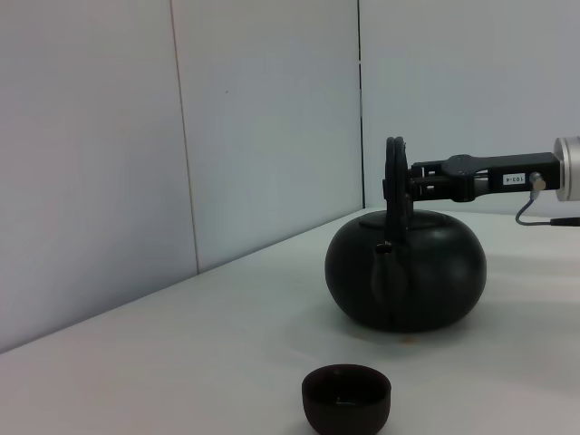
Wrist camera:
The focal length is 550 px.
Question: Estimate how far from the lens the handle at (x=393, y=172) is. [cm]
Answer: Roughly 43.0 cm from the viewpoint.

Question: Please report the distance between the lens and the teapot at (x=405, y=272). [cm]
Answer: That's 41.5 cm.

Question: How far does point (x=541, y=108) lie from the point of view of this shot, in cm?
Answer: Point (x=541, y=108) sits about 79.2 cm away.

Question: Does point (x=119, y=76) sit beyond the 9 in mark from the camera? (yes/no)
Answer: Yes.

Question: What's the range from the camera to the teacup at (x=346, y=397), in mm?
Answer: Close to 346 mm.

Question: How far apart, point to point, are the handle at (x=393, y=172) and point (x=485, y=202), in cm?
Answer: Approximately 50.5 cm.

